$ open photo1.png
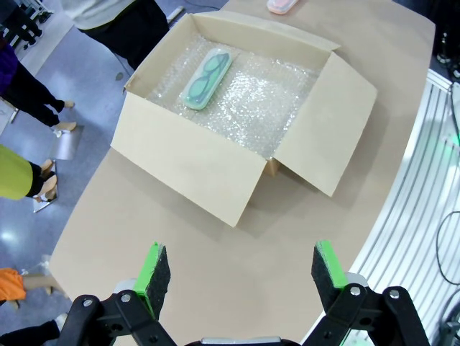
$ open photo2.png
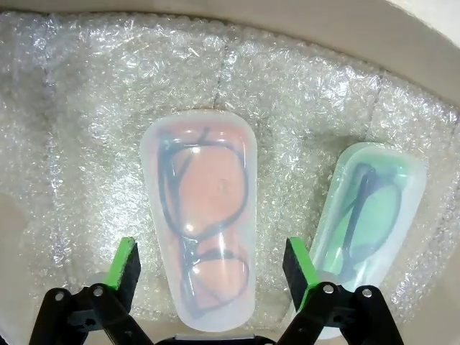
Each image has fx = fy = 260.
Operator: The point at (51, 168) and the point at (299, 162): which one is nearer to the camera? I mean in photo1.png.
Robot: point at (299, 162)
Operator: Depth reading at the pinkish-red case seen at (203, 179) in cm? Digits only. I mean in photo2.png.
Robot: 15.6
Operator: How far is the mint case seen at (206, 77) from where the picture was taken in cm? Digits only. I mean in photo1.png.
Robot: 56.3
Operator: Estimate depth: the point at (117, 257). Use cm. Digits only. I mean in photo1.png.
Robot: 52.6
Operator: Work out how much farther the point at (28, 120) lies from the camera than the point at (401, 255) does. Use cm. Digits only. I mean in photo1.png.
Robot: 166.2
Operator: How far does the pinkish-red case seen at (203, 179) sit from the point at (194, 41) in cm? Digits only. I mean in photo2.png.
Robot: 8.1
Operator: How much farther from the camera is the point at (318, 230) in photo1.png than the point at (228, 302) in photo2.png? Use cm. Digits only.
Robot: 26.4
